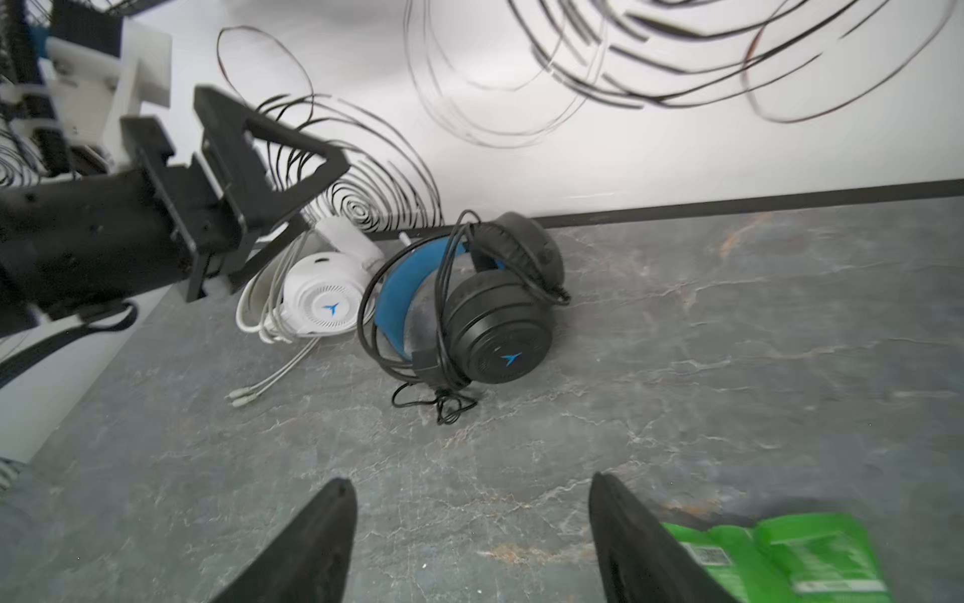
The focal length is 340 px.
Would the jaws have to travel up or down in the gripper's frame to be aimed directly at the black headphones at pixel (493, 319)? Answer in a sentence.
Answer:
Shift down.
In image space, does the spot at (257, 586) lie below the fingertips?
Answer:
Yes.
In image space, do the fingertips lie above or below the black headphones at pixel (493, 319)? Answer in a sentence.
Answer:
In the 2D image, the fingertips are below the black headphones at pixel (493, 319).
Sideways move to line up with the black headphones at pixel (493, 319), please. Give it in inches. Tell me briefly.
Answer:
Around 0.8 inches to the right.
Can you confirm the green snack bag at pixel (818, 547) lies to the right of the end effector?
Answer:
Yes
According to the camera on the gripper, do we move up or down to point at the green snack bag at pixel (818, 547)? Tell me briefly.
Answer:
Down, in its own frame.
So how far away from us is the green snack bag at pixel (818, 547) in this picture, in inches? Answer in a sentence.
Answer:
It's about 7.4 inches away.
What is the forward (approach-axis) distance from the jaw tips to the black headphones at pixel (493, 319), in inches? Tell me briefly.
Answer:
6.5 inches forward.
